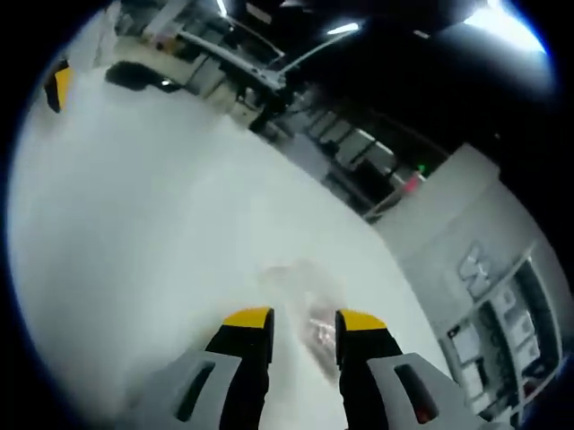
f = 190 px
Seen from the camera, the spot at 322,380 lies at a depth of 0.1 m.
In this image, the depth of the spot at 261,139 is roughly 0.5 m.
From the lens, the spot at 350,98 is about 3.7 m away.
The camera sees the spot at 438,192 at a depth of 2.0 m.
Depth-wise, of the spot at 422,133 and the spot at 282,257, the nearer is the spot at 282,257.
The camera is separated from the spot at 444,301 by 1.7 m.
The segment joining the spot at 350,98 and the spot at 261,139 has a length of 4.4 m.
